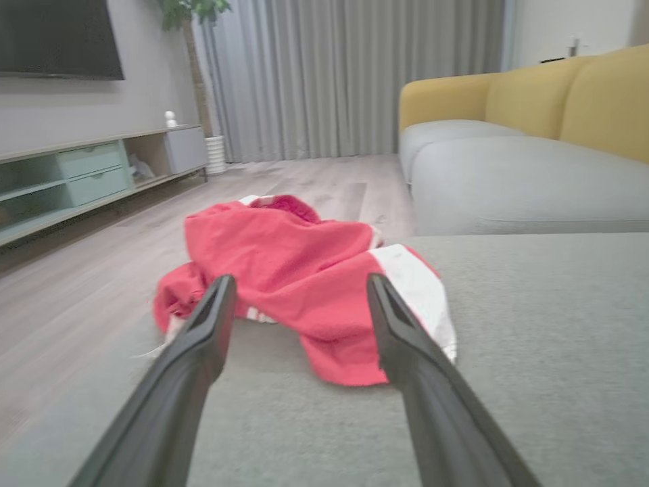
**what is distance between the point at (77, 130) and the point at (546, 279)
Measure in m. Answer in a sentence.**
Between the point at (77, 130) and the point at (546, 279), the distance is 2.59 m.

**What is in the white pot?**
A tall green plant

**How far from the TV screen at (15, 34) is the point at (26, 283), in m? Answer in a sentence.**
From the point at (26, 283) to the TV screen at (15, 34) it is 1.33 m.

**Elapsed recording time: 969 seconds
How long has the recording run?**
969 seconds

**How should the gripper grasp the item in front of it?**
Pinch a raised fold of the fabric gently and lift it slowly.

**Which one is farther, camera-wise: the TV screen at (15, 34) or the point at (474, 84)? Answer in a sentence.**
Of the TV screen at (15, 34) and the point at (474, 84), the more distant from the viewpoint is the point at (474, 84).

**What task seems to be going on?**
Picking up or folding a garment

